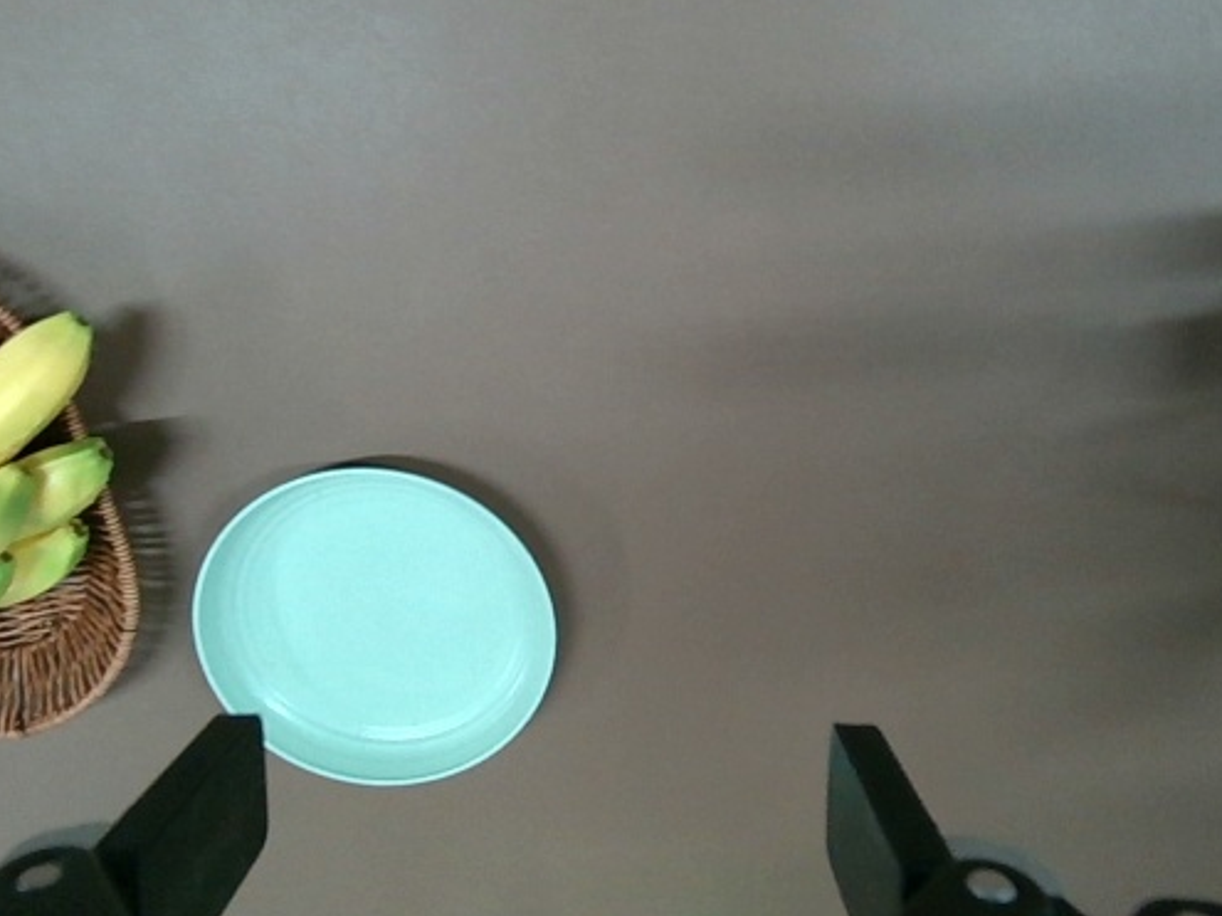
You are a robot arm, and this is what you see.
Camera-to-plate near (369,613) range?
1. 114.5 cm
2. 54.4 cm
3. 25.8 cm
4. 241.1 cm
2. 54.4 cm
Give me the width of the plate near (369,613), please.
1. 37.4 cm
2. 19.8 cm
2. 19.8 cm
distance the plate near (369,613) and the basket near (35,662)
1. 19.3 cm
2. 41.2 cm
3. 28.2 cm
1. 19.3 cm
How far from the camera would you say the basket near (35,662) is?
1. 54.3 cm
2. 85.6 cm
1. 54.3 cm
